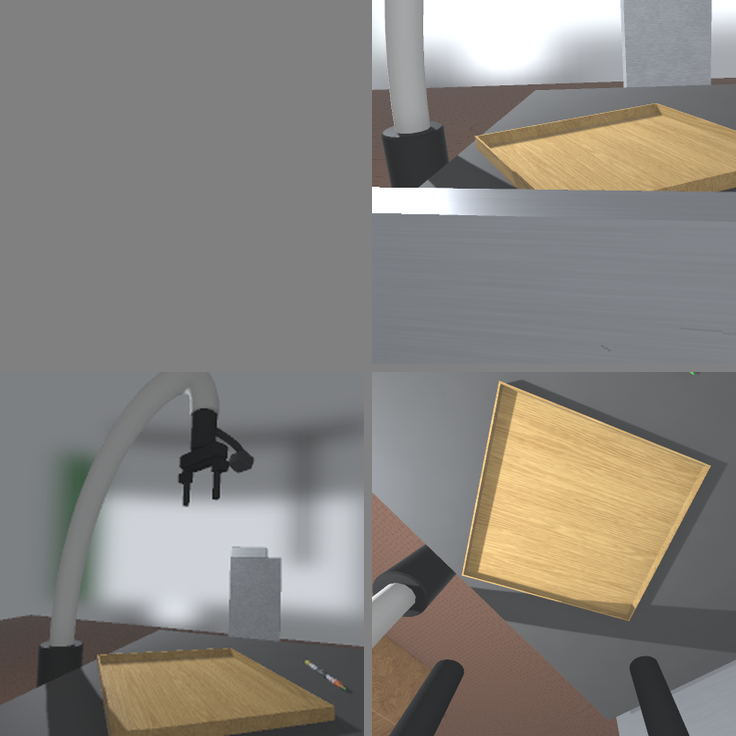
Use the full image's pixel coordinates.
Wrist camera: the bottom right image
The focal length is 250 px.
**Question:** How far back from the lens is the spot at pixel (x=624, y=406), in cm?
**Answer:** 32.6

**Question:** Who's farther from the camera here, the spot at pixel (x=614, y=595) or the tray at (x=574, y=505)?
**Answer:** spot at pixel (x=614, y=595)

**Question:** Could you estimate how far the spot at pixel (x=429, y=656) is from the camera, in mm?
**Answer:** 1627

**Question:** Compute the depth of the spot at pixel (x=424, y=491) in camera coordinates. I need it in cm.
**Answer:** 38.8

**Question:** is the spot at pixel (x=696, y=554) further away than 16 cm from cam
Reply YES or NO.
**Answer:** YES.

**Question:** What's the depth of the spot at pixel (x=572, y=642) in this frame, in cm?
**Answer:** 48.9

